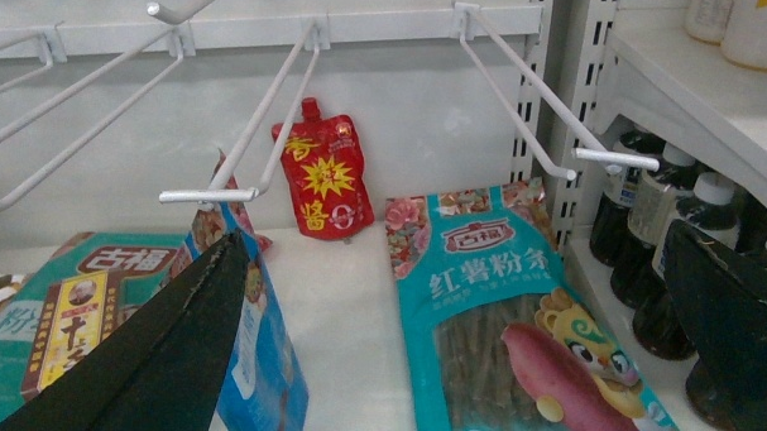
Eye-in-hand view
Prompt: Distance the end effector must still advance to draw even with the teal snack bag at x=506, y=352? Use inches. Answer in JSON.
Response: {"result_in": 8.0}

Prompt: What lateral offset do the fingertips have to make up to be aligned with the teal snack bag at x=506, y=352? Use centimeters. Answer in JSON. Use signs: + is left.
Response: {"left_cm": -7.8}

